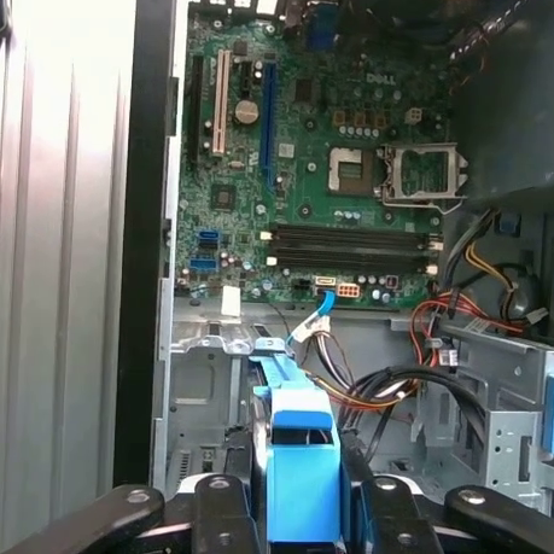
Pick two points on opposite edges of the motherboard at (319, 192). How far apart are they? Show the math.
Real size ~ 23.3 cm
Opposite edges: (313, 300), (329, 36)
Size in pixels = sqrt((329 - 313)**2 + (300 - 36)**2) = 264 px
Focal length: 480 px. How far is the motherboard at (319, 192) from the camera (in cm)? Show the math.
Depth = focal length * real size / size in pixels = 480 * 23.3 / 264 = 42.4 cm
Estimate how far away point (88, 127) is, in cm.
42.1
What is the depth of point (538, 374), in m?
0.30
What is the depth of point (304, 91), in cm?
42.2
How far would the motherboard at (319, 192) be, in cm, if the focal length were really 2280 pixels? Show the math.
Depth = focal length * real size / size in pixels = 2280 * 23.3 / 264 = 201.2 cm
